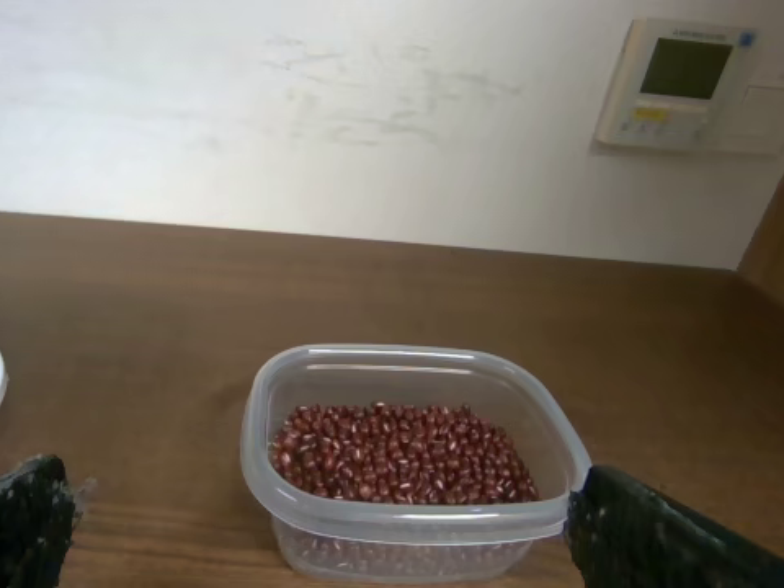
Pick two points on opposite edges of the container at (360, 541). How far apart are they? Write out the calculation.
Actual span ≈ 15.7 cm
Edge pixels: (242, 463), (588, 463)
Apparent span = 588 - 242 = 346 px
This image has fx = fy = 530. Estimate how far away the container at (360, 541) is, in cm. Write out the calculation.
Distance from the camera = focal length · actual span / apparent span = 530 · 15.7 / 346 = 24.0 cm
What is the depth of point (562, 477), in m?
0.250
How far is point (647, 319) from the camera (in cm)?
53.4
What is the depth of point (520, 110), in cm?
56.7
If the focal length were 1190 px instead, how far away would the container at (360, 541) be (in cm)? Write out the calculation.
Distance from the camera = focal length · actual span / apparent span = 1190 · 15.7 / 346 = 54.0 cm
